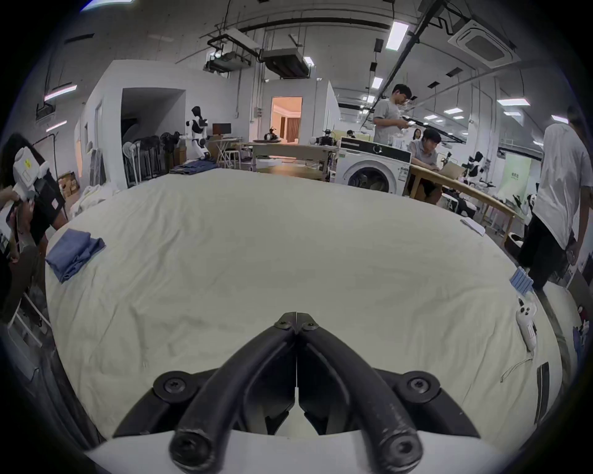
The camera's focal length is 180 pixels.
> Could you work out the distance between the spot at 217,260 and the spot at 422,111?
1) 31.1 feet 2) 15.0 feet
1
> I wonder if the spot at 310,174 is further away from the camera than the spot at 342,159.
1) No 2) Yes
2
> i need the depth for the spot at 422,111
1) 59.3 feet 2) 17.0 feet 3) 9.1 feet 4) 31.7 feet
2
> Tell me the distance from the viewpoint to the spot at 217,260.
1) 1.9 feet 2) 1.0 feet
2
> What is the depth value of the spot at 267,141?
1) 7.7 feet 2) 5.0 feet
2
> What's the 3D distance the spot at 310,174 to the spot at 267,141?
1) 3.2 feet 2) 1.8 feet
2
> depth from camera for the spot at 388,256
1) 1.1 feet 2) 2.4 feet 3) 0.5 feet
1
